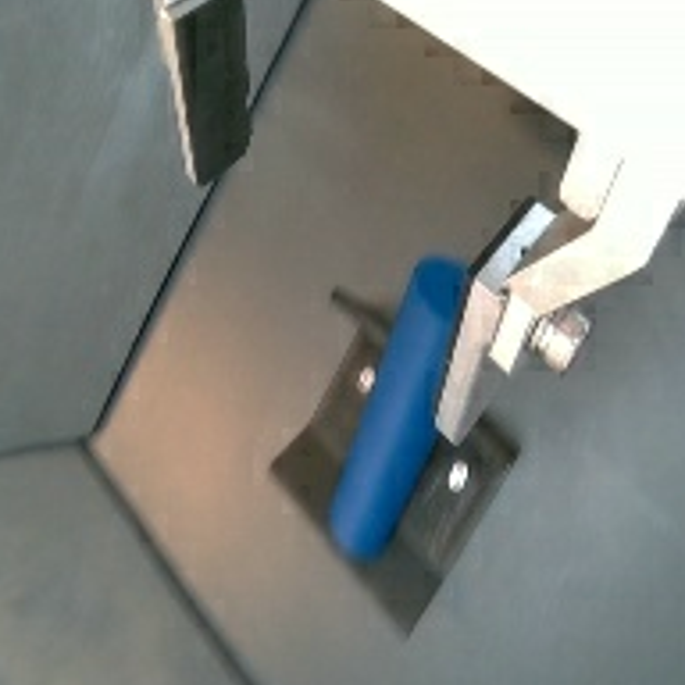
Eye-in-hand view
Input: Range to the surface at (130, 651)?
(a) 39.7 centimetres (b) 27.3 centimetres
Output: (a) 39.7 centimetres
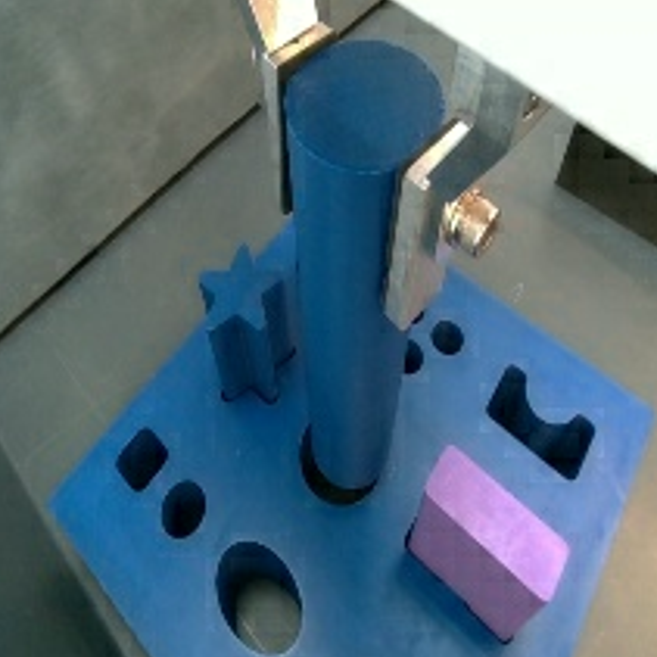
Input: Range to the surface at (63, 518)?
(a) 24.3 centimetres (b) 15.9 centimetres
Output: (a) 24.3 centimetres
